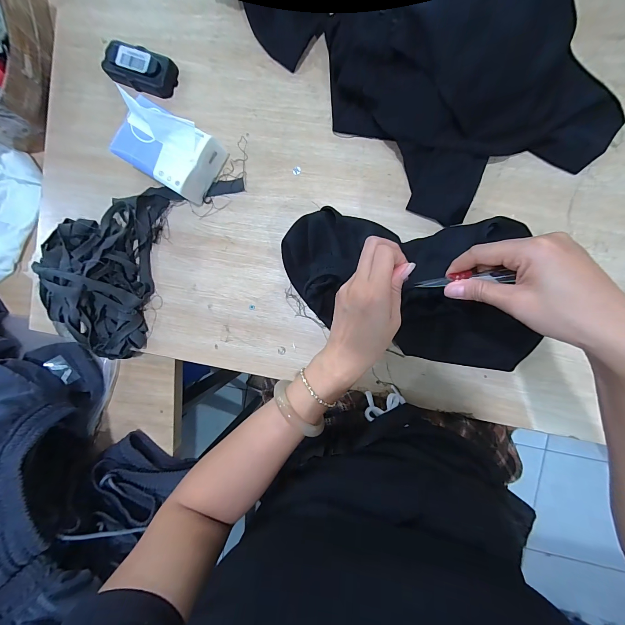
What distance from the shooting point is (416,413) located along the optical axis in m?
0.368

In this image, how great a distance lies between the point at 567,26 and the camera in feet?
1.012

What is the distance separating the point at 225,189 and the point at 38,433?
0.416 metres

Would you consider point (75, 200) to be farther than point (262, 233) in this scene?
Yes

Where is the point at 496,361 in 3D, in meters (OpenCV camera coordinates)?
(0.243, 0.064, 0.382)

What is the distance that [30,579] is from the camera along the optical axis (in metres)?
0.344

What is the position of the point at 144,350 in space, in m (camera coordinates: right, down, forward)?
(-0.262, 0.059, 0.452)

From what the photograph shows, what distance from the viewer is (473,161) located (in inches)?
13.87

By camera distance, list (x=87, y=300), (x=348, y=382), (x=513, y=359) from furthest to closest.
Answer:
1. (x=87, y=300)
2. (x=513, y=359)
3. (x=348, y=382)

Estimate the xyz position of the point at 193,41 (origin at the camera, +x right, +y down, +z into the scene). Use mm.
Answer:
(-171, -392, 419)

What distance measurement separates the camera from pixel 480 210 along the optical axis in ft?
1.252

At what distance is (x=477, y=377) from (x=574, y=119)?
0.332 metres

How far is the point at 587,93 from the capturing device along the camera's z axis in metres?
0.349

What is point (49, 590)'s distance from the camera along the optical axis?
0.340 metres

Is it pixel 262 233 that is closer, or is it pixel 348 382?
pixel 348 382

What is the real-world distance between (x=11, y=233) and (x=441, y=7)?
28.21 inches

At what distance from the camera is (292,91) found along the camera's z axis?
16.05 inches

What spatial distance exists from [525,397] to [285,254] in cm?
36.8

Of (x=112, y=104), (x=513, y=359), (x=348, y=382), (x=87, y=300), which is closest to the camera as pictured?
(x=348, y=382)

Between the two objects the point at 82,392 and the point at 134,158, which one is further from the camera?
the point at 82,392

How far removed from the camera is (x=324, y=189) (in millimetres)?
407

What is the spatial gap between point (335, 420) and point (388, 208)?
0.950 ft

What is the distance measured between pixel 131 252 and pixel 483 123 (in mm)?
492
